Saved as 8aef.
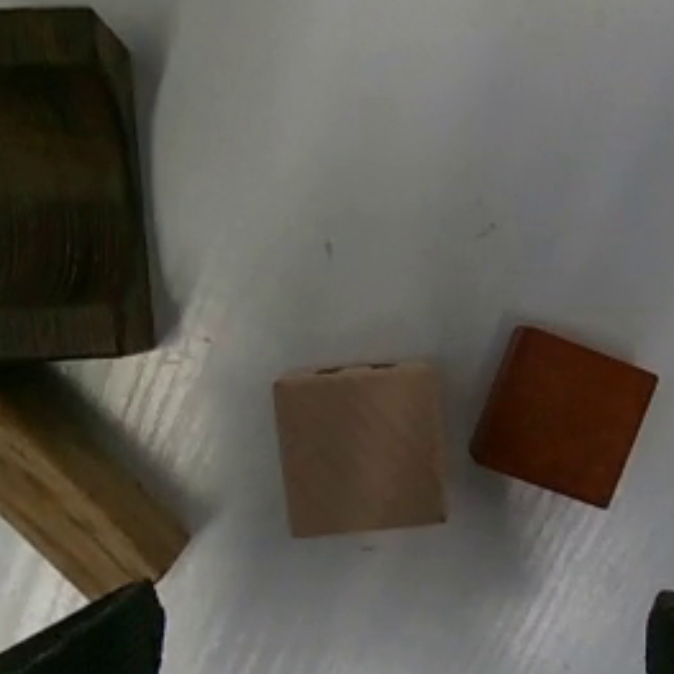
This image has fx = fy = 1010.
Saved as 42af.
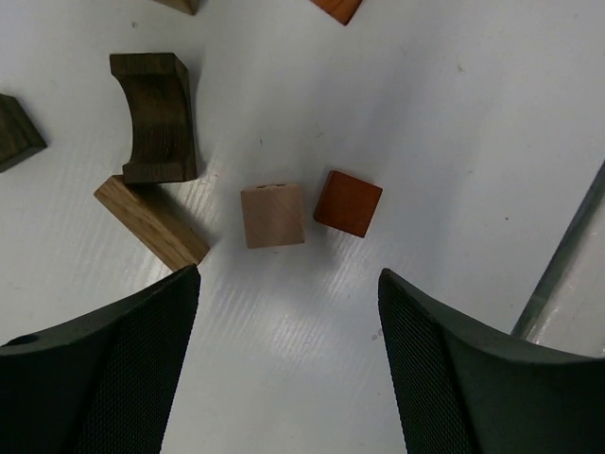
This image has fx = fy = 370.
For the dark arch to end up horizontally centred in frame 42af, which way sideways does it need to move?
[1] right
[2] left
1
